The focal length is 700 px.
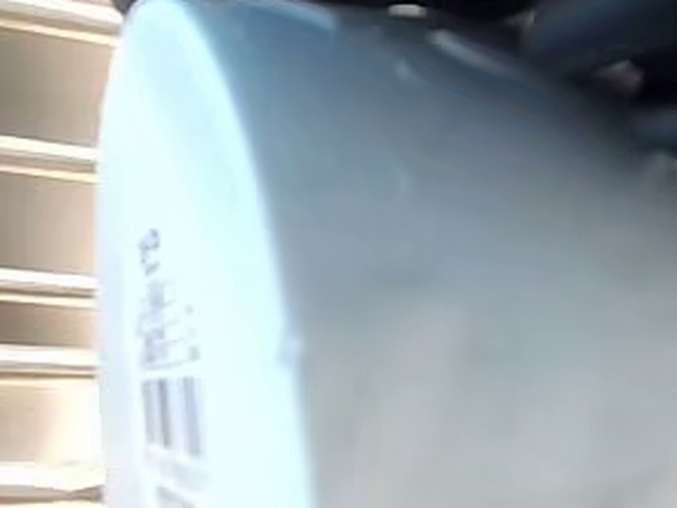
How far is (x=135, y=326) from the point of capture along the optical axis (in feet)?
0.268

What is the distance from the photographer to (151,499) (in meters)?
0.082

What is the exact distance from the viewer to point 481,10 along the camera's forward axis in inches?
2.63

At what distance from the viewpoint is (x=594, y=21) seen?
0.058 metres

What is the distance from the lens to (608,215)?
0.198ft

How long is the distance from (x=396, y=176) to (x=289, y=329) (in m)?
0.015

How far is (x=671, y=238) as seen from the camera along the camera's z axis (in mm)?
62

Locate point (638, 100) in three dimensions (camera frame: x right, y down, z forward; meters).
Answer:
(0.028, -0.014, 0.062)

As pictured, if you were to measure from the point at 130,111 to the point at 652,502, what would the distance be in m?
0.062

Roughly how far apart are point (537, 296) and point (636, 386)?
0.012 metres

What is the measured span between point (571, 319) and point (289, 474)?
0.026 metres

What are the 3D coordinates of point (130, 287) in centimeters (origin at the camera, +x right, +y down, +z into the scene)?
(-2.3, 0.3, 8.1)

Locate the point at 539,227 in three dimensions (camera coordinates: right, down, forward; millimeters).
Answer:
(17, -2, 58)

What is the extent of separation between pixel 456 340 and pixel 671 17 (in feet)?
0.106

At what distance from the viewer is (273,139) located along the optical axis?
55mm

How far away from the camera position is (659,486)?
5.9 cm

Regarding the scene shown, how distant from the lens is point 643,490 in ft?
0.194
